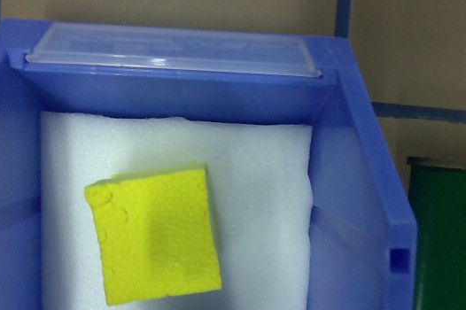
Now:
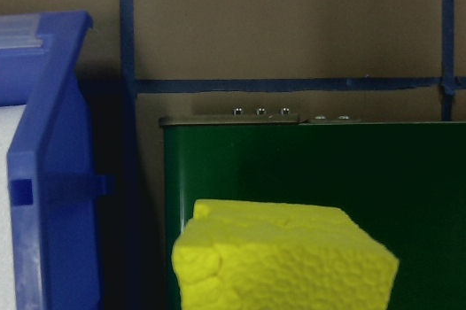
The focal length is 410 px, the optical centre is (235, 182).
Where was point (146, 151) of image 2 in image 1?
hidden
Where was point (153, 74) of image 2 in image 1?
hidden
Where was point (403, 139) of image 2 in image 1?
out of view
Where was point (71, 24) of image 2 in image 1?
[344, 54]
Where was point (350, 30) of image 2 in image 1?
out of view
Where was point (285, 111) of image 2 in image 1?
out of view
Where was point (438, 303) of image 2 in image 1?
out of view
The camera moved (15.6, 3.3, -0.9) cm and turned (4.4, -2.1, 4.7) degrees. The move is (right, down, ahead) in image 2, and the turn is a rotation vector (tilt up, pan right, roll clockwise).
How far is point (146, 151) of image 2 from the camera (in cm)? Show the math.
Match in image 1: hidden, so can't triangulate
Depth by eye ~ 30.1 cm
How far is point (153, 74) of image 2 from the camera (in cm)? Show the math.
Match in image 1: hidden, so can't triangulate
Depth by eye ~ 30.0 cm
